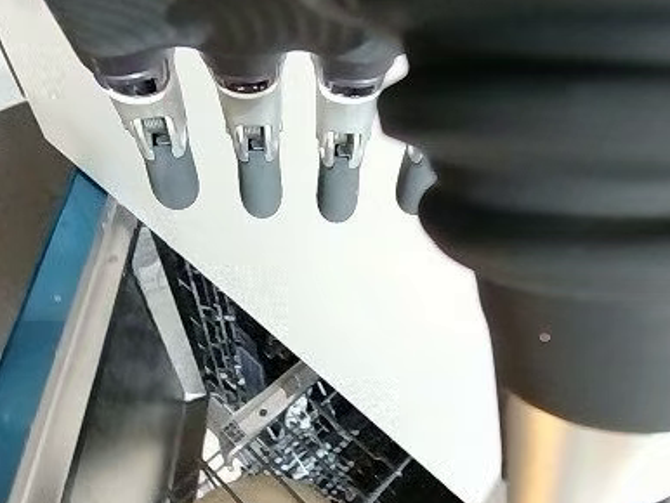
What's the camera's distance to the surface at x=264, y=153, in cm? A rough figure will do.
18 centimetres
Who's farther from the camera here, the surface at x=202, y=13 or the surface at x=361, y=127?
the surface at x=361, y=127
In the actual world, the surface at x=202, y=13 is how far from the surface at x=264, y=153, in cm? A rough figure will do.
9 centimetres
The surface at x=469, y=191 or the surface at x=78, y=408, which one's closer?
the surface at x=469, y=191
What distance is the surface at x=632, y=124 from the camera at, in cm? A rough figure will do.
5 centimetres
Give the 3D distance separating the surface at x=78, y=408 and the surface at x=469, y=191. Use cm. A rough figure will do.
45 centimetres
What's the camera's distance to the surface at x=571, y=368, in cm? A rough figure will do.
6 centimetres
